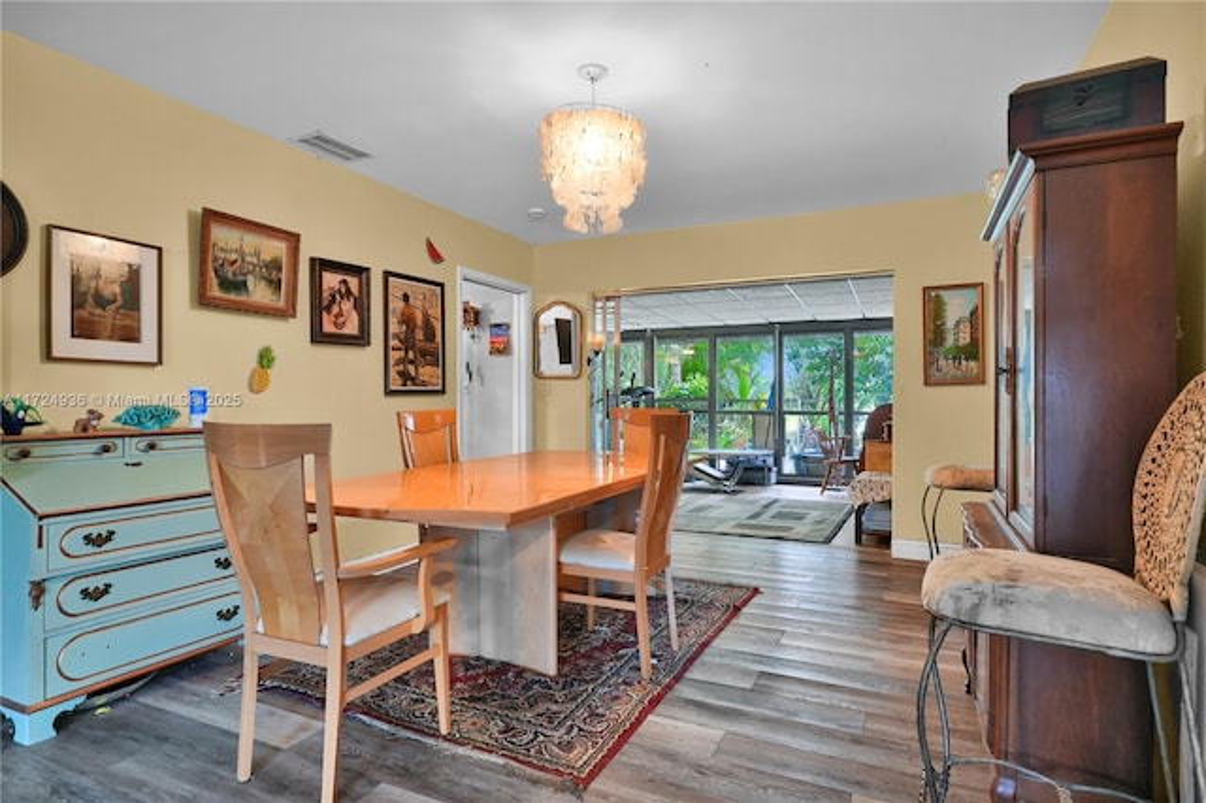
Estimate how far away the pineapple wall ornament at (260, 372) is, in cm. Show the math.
Edge pixels: (267, 345), (255, 394)
True span ≈ 26.4 cm
Span in pixels = √((267 − 255)² + (394 − 345)²) = 50 px
Focal length ≈ 630 px
Depth = focal length × true span ÷ span in pixels = 630 × 26.4 ÷ 50 = 332.6 cm
